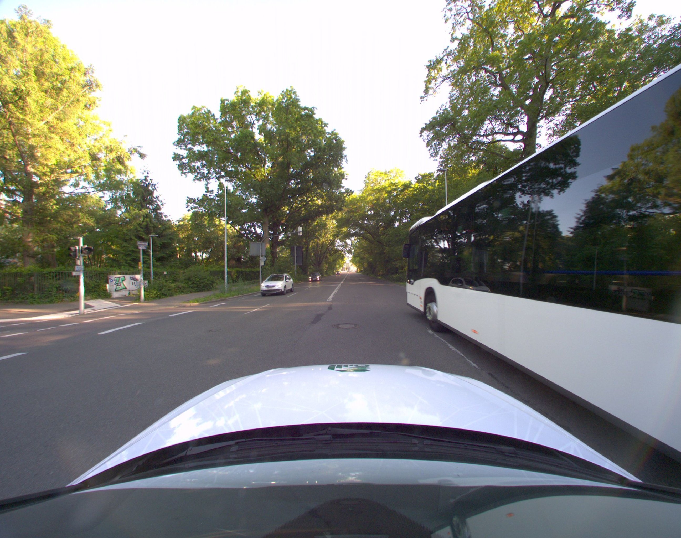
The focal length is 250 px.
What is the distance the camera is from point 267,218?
27602 mm

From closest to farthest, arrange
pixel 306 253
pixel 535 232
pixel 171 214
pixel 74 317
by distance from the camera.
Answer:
pixel 535 232, pixel 74 317, pixel 171 214, pixel 306 253

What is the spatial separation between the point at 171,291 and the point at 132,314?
6.70m

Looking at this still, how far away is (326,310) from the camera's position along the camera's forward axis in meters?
9.69

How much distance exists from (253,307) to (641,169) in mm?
12130

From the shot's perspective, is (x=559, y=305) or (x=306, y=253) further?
(x=306, y=253)

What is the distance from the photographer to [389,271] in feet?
129

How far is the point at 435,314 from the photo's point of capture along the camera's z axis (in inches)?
235

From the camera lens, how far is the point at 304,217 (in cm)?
3149

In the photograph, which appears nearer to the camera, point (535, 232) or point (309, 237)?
point (535, 232)

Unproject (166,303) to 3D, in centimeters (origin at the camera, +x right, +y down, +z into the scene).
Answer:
(-1022, 205, 1455)

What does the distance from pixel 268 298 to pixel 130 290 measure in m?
10.5

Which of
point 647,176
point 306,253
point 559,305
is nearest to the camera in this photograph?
point 559,305

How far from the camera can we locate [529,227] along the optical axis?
591 centimetres

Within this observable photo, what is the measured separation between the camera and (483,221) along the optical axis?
635cm

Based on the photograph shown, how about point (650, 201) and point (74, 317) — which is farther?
point (74, 317)

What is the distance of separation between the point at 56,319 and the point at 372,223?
38.3 m

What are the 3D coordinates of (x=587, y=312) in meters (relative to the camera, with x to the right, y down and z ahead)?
(2.09, 0.39, 2.20)

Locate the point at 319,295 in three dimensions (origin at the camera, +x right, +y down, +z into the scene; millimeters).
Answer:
(-1630, 1735, 15815)

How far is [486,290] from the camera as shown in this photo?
3.79 m

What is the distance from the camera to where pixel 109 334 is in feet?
23.1

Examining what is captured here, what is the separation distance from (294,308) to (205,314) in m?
3.52

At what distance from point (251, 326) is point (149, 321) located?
4.55m
